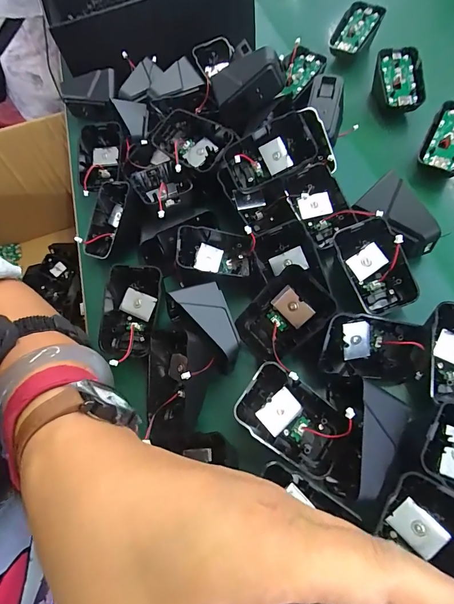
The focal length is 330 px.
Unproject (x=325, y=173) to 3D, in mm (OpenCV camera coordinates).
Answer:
(83, -109, 282)

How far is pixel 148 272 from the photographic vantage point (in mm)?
259

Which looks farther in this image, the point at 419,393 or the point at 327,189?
the point at 327,189

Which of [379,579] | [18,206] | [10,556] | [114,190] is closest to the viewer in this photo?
[379,579]

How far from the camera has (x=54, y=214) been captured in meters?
0.704

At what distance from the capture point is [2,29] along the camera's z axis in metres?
0.629

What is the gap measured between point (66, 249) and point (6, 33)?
16.44 inches

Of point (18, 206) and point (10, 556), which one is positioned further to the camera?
point (18, 206)

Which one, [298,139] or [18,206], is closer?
[298,139]

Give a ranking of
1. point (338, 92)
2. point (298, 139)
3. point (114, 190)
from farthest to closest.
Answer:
point (338, 92)
point (114, 190)
point (298, 139)

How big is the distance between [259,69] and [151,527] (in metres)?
0.345

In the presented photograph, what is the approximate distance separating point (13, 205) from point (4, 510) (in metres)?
0.662

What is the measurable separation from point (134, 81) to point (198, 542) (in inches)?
16.46

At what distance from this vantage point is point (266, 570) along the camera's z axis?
93 millimetres

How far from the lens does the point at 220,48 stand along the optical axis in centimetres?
38.4

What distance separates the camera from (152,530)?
10.0 cm

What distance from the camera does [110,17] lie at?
0.381 m

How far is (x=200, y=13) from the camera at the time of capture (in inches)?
16.05

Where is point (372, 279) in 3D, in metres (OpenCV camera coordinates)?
(0.112, -0.017, 0.257)

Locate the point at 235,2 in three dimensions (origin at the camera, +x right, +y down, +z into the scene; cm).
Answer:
(1.0, -36.8, 40.9)

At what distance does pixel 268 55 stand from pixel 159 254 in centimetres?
20.1

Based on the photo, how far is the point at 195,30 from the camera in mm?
432

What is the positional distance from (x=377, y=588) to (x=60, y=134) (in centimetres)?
68.8
